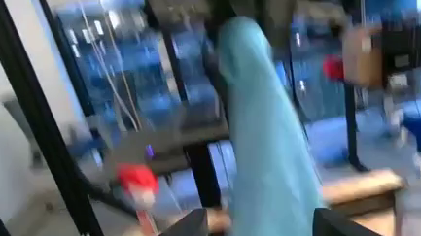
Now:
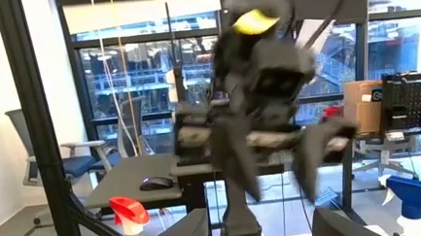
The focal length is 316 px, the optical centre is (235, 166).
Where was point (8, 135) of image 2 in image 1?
[7, 125]
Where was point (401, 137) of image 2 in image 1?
[403, 81]
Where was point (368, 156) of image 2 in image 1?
[371, 105]
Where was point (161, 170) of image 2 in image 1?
[164, 140]
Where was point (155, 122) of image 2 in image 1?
[150, 94]
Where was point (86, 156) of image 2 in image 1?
[86, 136]
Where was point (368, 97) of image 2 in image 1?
[367, 43]
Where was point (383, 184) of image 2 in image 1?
[396, 123]
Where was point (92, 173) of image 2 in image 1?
[95, 150]
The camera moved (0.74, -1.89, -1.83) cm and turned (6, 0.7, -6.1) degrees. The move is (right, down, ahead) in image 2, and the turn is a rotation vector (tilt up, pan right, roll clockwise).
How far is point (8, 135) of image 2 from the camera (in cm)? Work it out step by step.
Same point in image 1: (7, 125)
Lens distortion: small
With the camera's turn undone = (7, 125) rotated by (-6, -0.7, 6.1) degrees = (8, 134)
Parallax in y = 134 - 135 = -1 px, too small to triangulate
Depth ≈ 313.6 cm
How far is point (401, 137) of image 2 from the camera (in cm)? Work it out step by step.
Same point in image 1: (403, 81)
Lens distortion: small
With the camera's turn undone = (403, 81) rotated by (-6, -0.7, 6.1) degrees = (401, 133)
Parallax in y = 133 - 137 = -4 px, too small to triangulate
Depth ≈ 227.3 cm
